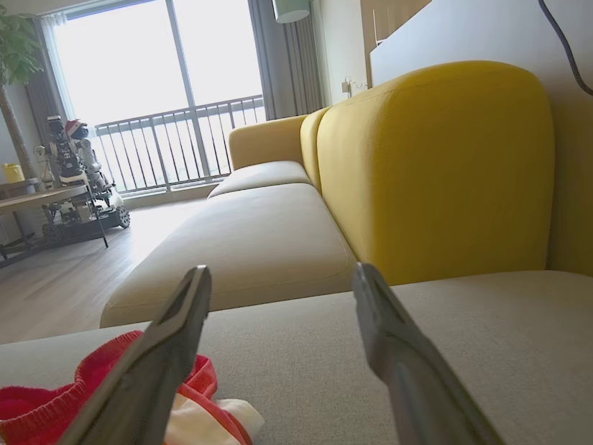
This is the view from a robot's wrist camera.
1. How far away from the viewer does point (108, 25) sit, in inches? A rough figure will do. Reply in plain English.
Looking through the camera, point (108, 25) is about 134 in away.
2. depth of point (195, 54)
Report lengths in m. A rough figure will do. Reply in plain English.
The range from the camera to point (195, 54) is 3.49 m.
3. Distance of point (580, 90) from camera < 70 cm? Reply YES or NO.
YES
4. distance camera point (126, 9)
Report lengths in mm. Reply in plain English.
The distance from the camera to point (126, 9) is 3361 mm.
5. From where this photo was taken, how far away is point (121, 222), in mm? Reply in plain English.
Looking through the camera, point (121, 222) is about 2835 mm away.
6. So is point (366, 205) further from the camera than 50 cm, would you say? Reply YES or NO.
YES
